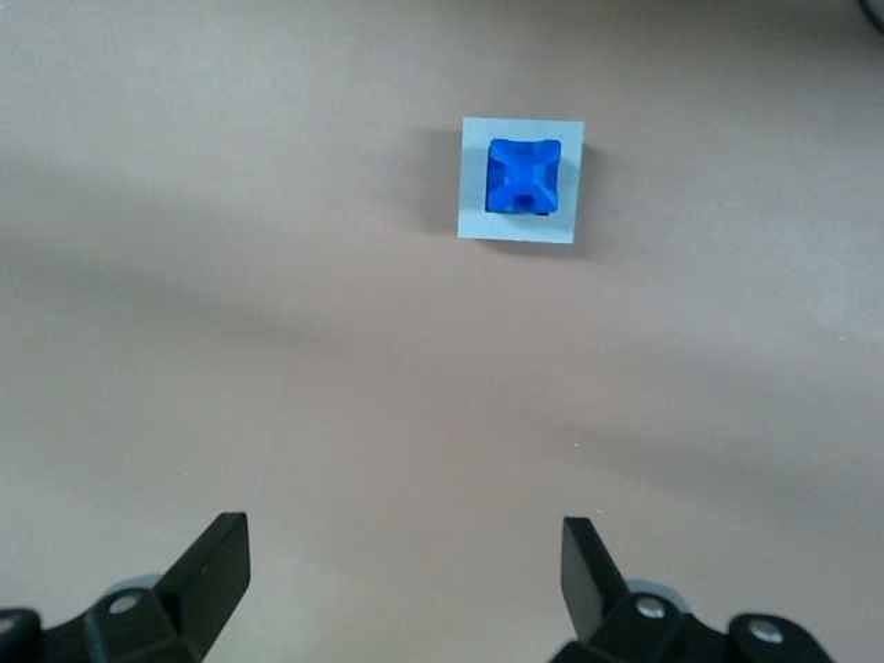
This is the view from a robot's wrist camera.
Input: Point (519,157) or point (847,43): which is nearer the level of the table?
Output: Point (847,43).
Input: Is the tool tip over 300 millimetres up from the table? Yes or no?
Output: Yes.
